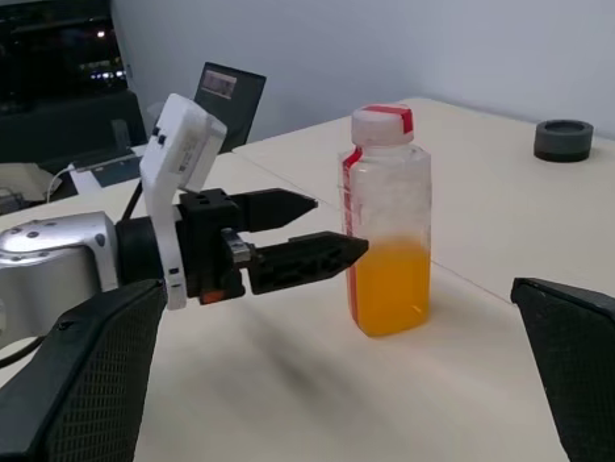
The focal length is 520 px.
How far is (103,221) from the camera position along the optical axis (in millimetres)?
259

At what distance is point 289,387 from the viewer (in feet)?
1.114

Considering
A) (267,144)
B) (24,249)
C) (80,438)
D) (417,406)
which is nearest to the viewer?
(80,438)

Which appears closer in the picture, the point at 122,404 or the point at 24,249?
the point at 122,404

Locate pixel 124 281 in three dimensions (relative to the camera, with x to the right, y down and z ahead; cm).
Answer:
(-9.6, 2.7, 26.6)

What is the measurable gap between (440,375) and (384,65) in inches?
27.28

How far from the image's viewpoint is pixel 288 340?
382mm

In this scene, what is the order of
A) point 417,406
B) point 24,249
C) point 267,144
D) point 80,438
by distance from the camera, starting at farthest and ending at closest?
point 267,144
point 417,406
point 24,249
point 80,438

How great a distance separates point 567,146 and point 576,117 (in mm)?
105

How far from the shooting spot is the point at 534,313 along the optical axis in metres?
0.097

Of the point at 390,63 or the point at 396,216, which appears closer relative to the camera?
the point at 396,216

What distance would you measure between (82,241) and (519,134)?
0.637 m

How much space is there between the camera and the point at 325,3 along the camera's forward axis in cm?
96.3

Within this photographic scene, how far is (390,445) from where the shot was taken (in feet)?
0.959

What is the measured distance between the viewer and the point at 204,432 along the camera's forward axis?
0.312 metres

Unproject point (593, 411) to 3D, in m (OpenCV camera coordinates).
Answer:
(0.043, 0.027, 0.077)

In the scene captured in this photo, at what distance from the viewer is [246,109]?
3.009 ft

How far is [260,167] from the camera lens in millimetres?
721

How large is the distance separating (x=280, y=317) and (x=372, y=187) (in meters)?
0.134

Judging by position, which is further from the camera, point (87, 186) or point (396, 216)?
point (87, 186)

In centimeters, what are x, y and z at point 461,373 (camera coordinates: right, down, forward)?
(10.2, 9.4, 33.6)

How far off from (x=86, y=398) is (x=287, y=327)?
1.095ft
